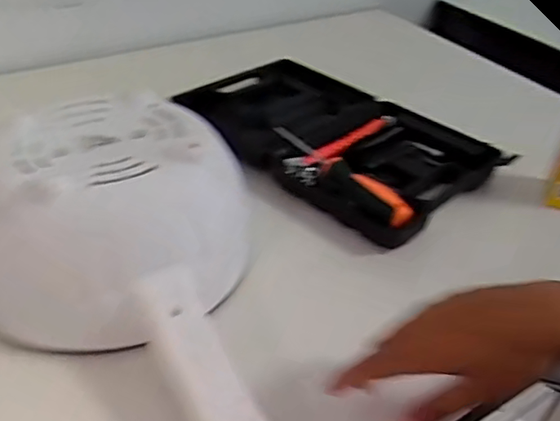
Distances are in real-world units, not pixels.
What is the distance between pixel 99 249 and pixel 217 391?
127 mm

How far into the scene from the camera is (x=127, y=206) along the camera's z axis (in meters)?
0.419

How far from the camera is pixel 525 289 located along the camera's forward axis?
0.352 m

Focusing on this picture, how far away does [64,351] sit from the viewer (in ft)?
1.408

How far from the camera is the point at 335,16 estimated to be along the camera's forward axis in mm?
1039

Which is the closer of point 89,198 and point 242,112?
point 89,198

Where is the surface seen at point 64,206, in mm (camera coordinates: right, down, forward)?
(-149, -3, 404)

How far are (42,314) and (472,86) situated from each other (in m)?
0.649

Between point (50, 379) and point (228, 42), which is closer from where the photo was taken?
point (50, 379)

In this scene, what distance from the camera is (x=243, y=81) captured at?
0.733 m

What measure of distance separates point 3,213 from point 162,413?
0.171 meters

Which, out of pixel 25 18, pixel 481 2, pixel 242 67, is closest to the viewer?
pixel 25 18

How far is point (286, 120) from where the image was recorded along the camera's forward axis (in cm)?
68.0

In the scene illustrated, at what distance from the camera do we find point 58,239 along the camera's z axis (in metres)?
0.400

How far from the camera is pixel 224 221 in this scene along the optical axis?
459 millimetres

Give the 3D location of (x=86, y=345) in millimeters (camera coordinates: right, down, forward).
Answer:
(-140, 98, 425)

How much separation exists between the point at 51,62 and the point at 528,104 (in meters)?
0.674

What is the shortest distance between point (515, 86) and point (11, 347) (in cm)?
70.0

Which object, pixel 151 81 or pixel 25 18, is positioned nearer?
pixel 25 18

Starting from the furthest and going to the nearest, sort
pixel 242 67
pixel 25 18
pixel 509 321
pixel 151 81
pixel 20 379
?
pixel 242 67
pixel 151 81
pixel 25 18
pixel 20 379
pixel 509 321

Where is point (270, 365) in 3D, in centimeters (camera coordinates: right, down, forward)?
(-0.7, 10.9, 41.3)

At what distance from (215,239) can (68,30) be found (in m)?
0.516

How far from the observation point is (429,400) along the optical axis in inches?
13.48
